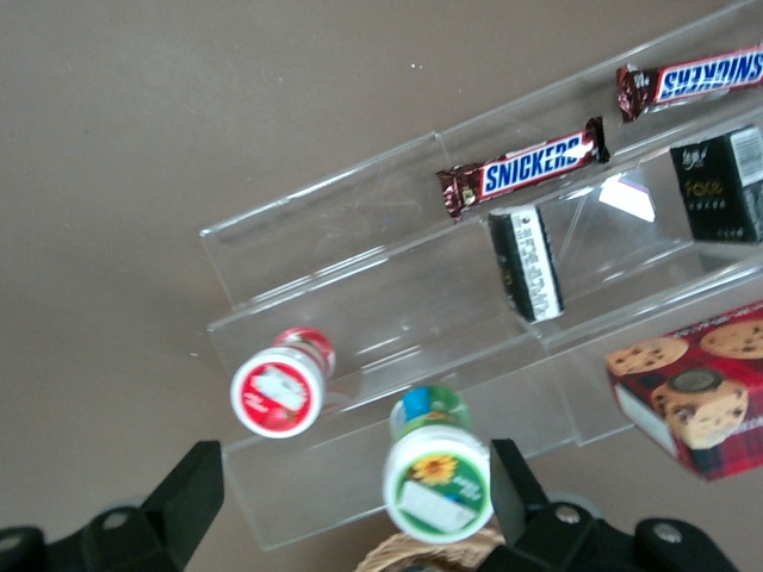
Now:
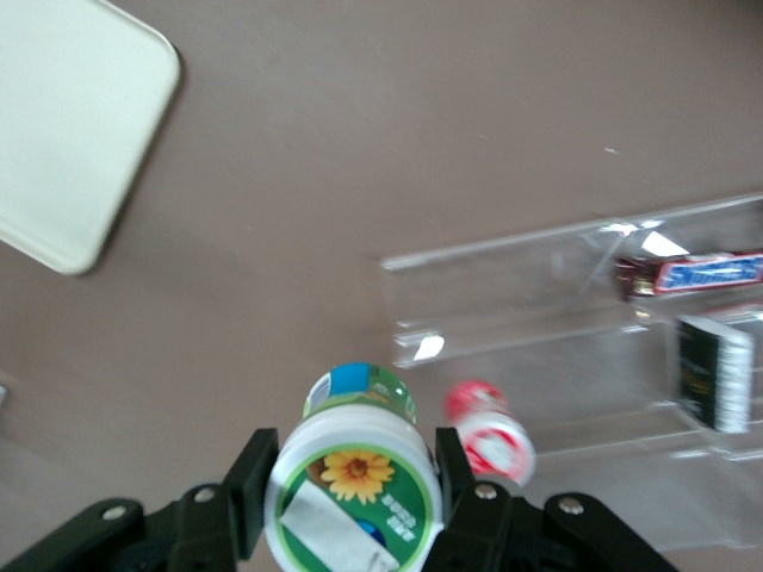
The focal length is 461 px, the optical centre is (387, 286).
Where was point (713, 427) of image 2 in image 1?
[533, 318]
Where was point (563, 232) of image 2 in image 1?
[385, 161]
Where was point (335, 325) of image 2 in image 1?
[176, 307]
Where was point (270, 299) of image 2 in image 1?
[103, 294]
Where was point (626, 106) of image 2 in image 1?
[417, 16]
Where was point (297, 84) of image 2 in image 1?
[76, 61]
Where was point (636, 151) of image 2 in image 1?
[439, 61]
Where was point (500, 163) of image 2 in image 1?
[303, 102]
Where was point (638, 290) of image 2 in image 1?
[462, 201]
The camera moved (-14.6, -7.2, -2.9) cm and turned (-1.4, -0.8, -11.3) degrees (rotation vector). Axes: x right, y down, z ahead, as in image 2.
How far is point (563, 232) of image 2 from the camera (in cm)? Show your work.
Same point in image 1: (385, 161)
Lens distortion: small
With the camera's turn undone = (385, 161) rotated by (1.4, 0.8, 11.3) degrees = (417, 152)
Disparity in x = 417 - 563 = -146 px
Pixels from centre = 417 - 387 = 30 px
Depth = (focal length × move right - pixels from centre × move ahead) / disparity = (461 × (-14.6) - 30 × (-2.9)) / (-146) = (-6730.6 - (-87)) / (-146) = -6643.6 / (-146) = 45.5 cm
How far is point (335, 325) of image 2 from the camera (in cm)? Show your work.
Same point in image 1: (176, 307)
Lens distortion: small
With the camera's turn undone = (176, 307) rotated by (1.4, 0.8, 11.3) degrees = (185, 255)
Disparity in x = 185 - 335 = -150 px
Pixels from centre = 185 - 387 = -202 px
Depth = (focal length × move right - pixels from centre × move ahead) / disparity = (461 × (-14.6) - (-202) × (-2.9)) / (-150) = (-6730.6 - 585.8) / (-150) = -7316.4 / (-150) = 48.8 cm
